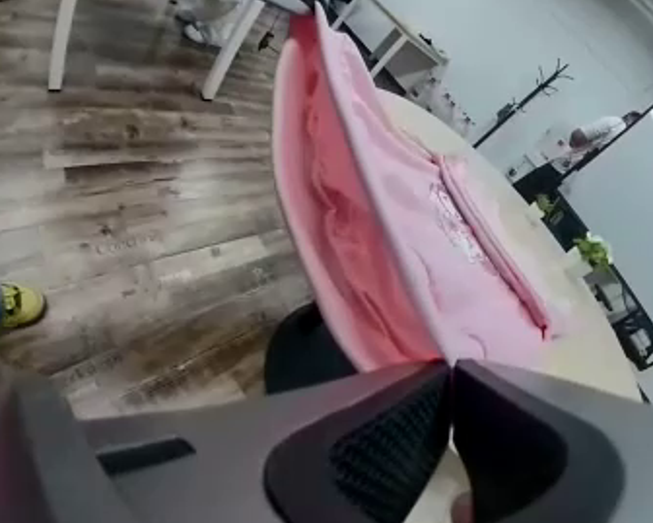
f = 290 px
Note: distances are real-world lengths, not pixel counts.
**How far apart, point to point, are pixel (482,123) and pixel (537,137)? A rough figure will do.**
0.7 m

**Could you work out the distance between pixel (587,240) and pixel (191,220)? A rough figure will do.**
1.3 m

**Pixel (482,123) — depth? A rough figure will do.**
2.8 m

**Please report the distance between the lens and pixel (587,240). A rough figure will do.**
0.6 m

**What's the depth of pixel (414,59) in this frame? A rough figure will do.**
3.3 m

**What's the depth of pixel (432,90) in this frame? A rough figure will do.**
3.1 m

